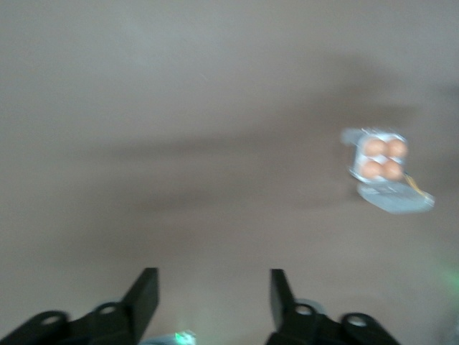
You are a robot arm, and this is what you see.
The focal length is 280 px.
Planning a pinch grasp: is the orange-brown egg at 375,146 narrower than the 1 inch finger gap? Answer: No.
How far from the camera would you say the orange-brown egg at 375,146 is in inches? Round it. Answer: Close to 22 inches.
